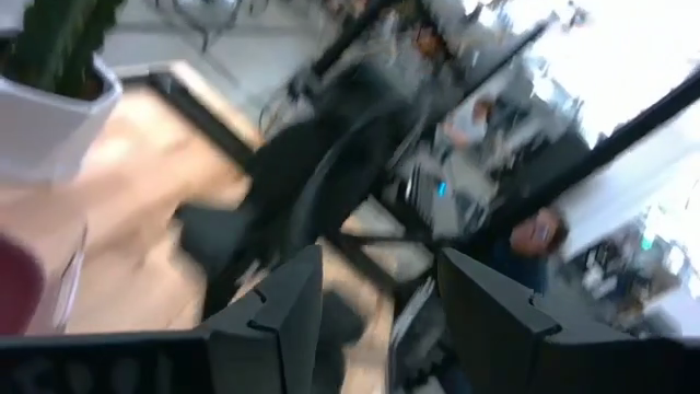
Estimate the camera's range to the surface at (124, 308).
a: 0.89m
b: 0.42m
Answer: b
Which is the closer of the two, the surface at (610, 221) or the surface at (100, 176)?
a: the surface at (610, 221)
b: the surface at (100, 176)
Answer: b
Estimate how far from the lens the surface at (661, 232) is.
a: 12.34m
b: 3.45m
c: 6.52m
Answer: b
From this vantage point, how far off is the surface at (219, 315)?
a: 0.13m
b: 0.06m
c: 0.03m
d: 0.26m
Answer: b
